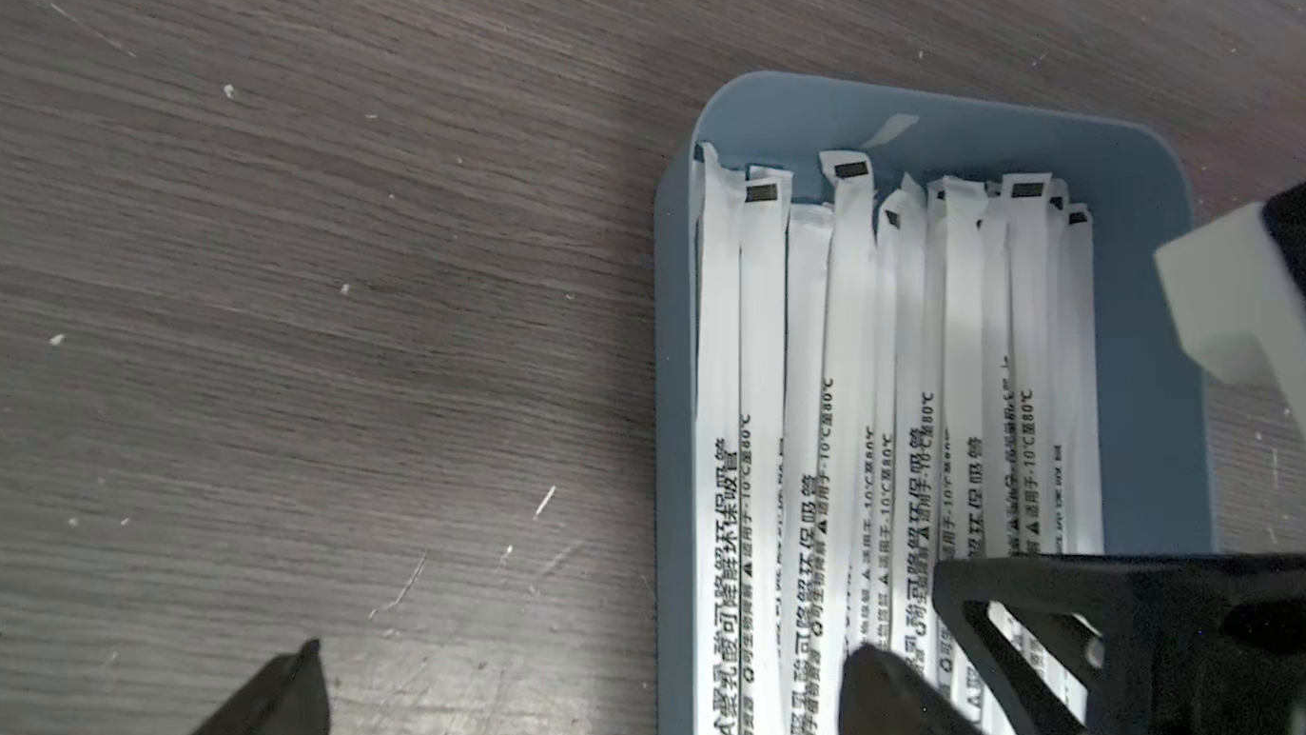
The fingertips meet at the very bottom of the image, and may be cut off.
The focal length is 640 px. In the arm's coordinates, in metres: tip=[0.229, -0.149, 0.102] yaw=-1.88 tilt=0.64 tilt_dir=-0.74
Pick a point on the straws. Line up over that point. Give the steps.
Straws: at (857, 375)
Spot straight below the gripper: (471, 558)
Gap right in the picture: about 0.123 m
Gap up in the picture: about 0.050 m
Picture right, in the arm's axes = (cos(yaw), sin(yaw)) = (cos(-1.88), sin(-1.88)) = (-0.304, -0.953)
Picture up, in the arm's axes = (-sin(yaw), cos(yaw)) = (0.953, -0.304)
Move = gap right * picture right + gap up * picture up = 0.123 * (-0.304, -0.953) + 0.050 * (0.953, -0.304) = (0.010, -0.132) m
New position = tip + move = (0.229, -0.149) + (0.010, -0.132) = (0.239, -0.281) m
Length of the move = sqrt(0.010^2 + (-0.132)^2) = 0.132 m
Already lined up (within 0.02 m)? 0.132 >= 0.02, so no
